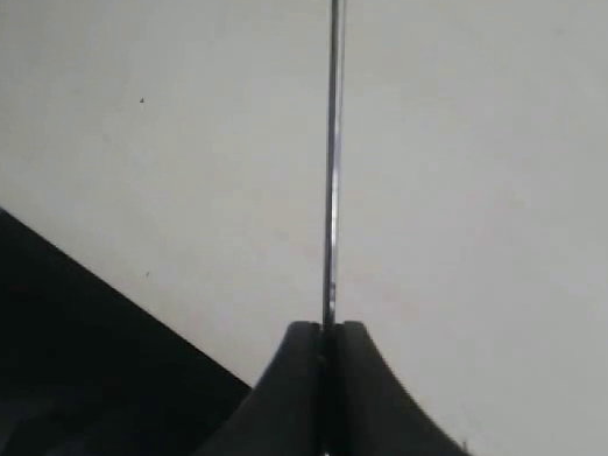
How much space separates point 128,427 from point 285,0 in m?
0.229

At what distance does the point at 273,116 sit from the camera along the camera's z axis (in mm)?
262

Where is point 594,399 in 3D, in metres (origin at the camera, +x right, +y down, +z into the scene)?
(0.126, 0.074, 0.250)

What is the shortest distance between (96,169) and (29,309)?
8.7 cm

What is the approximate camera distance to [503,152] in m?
0.240

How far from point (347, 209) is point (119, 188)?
11.5 cm

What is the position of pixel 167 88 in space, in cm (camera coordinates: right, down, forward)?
(-6.4, -6.6, 27.2)

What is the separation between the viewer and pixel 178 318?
11.57 inches

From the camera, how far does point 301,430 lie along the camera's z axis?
0.257 feet

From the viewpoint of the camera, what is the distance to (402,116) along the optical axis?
0.247 m

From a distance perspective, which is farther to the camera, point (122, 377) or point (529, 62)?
point (122, 377)

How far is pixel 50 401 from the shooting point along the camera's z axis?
321 mm

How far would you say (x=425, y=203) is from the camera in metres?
0.252

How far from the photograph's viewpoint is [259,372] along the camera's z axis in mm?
288

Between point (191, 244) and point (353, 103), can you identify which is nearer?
point (353, 103)

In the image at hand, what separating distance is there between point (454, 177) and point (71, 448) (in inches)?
9.82

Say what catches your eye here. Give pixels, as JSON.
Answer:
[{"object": "thin metal skewer", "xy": [333, 146]}]

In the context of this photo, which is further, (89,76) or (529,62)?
(89,76)
